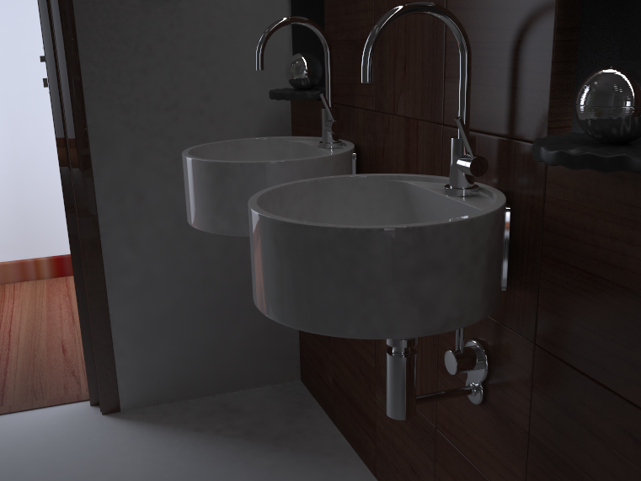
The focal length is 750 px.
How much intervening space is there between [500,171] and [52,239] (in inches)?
115

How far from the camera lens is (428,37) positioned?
4.71ft

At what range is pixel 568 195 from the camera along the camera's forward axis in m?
1.10

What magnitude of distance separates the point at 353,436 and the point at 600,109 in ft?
4.50

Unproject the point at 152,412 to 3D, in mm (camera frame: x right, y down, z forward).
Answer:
(-532, 545, 2328)

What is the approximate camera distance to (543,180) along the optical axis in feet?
3.76

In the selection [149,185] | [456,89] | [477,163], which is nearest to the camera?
[477,163]

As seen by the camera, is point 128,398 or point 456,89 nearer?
point 456,89

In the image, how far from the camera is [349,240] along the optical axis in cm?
104

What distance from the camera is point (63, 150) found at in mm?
2161

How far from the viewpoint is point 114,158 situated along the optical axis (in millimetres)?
2144

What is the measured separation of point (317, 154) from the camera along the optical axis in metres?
1.86

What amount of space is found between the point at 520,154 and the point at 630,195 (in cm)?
24

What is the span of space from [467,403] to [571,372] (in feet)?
1.13

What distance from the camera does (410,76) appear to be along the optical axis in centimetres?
152

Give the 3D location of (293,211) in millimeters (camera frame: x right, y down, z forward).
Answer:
(-50, -52, 1376)

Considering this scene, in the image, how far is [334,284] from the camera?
3.50 ft

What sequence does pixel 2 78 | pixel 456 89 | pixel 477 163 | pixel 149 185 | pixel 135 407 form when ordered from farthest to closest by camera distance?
pixel 2 78, pixel 135 407, pixel 149 185, pixel 456 89, pixel 477 163

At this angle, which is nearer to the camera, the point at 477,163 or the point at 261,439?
the point at 477,163

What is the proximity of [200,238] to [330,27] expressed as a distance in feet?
2.51

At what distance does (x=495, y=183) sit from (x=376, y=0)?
0.58 metres

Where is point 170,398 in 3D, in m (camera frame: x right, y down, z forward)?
(-0.49, 0.51, 2.38)

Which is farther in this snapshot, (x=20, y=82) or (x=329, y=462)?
(x=20, y=82)
